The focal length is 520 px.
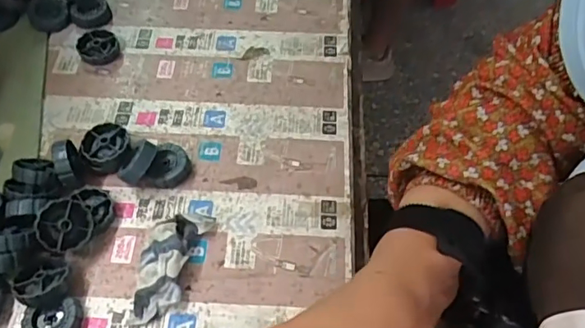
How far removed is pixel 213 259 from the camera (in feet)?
1.328

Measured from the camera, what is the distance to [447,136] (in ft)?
1.113

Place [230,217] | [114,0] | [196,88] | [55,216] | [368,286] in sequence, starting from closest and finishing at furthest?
1. [368,286]
2. [55,216]
3. [230,217]
4. [196,88]
5. [114,0]

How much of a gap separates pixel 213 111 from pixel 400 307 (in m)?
0.283

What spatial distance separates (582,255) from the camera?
0.251 metres

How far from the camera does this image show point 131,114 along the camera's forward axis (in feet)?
1.571

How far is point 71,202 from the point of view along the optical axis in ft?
1.268

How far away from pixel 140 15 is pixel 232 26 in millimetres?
99

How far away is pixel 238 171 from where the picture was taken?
44.6 cm

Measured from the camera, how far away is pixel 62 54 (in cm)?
51.1

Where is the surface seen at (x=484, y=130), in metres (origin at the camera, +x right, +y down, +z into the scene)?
(0.125, -0.022, 0.338)

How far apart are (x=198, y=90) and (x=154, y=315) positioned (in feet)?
0.692

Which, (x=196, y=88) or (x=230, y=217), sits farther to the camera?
(x=196, y=88)

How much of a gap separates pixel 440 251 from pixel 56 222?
0.273 meters

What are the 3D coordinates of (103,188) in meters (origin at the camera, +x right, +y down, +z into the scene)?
(-0.161, 0.021, 0.441)

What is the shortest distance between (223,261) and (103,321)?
9.6cm

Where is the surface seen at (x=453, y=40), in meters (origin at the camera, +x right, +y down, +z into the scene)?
(0.427, -0.327, 1.376)

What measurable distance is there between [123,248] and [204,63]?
0.644 ft

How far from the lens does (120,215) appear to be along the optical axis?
42.5 centimetres

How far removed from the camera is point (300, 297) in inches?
15.46

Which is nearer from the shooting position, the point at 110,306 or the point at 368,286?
the point at 368,286

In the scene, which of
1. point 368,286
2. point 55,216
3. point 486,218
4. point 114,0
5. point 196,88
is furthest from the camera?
point 114,0

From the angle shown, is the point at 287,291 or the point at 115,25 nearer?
the point at 287,291
